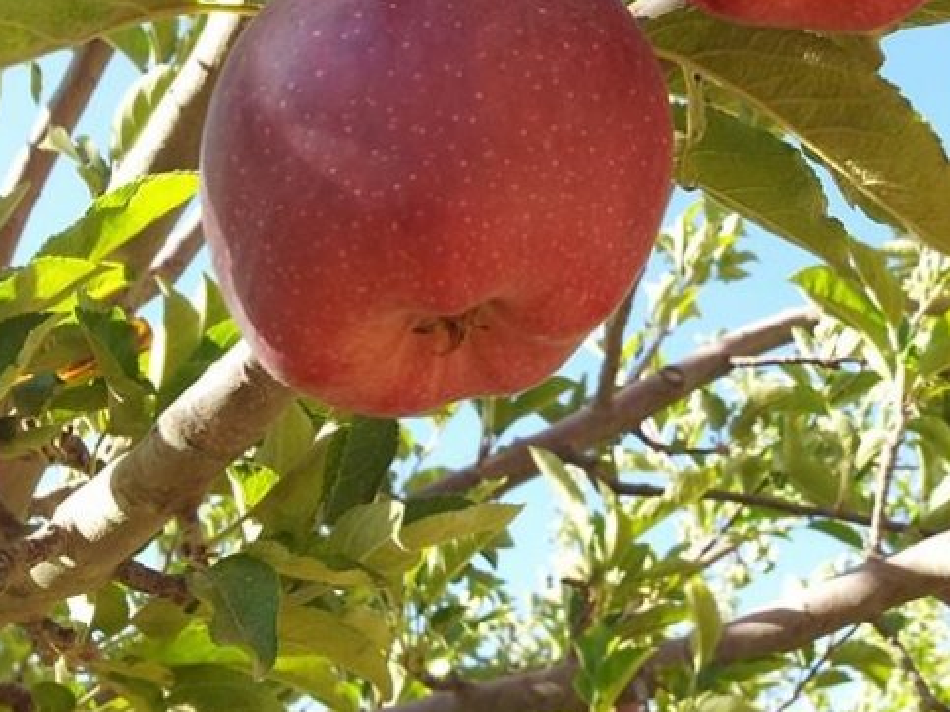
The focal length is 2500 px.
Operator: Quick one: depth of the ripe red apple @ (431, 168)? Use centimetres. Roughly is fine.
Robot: approx. 45 centimetres
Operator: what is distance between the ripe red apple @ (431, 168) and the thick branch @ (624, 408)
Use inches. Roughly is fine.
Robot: approx. 23 inches
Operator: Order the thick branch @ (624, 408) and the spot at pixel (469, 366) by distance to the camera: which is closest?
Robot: the spot at pixel (469, 366)
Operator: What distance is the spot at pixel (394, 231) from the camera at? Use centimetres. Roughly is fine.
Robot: approx. 45 centimetres
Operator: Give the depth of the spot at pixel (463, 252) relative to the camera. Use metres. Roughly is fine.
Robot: approx. 0.45 metres
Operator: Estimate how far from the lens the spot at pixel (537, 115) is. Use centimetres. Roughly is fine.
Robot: approx. 46 centimetres
